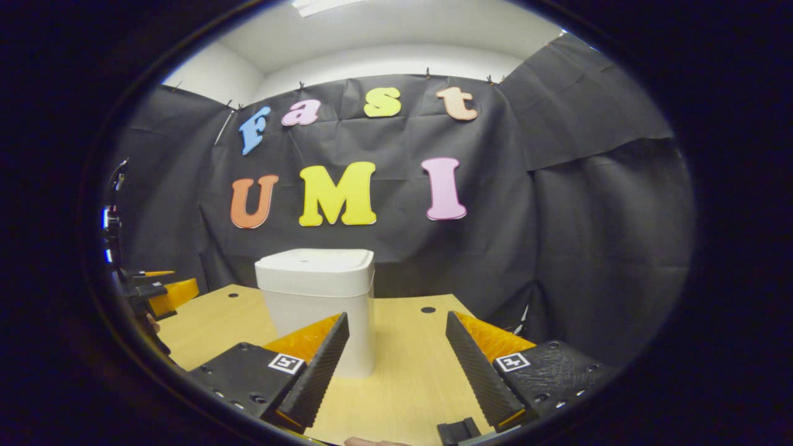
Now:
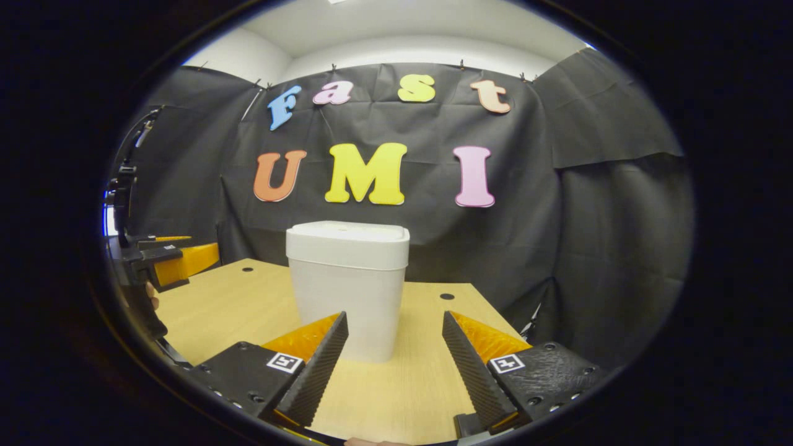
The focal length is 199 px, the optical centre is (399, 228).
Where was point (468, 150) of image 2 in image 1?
[436, 162]
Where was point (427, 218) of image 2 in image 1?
[400, 235]
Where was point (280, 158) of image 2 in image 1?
[254, 183]
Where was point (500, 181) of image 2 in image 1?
[471, 191]
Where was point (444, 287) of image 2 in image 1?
[425, 301]
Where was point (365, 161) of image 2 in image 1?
[335, 182]
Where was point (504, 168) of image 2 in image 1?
[474, 177]
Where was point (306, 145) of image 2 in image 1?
[277, 169]
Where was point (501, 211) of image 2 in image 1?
[475, 220]
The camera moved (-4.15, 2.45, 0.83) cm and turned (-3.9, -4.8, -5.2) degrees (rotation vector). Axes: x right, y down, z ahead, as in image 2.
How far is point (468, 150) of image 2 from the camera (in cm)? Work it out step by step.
Match in image 1: (436, 162)
Lens distortion: too large to triangulate
Depth ≈ 75.7 cm
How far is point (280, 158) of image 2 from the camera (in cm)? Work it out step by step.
Match in image 1: (254, 183)
Lens distortion: too large to triangulate
Depth ≈ 84.7 cm
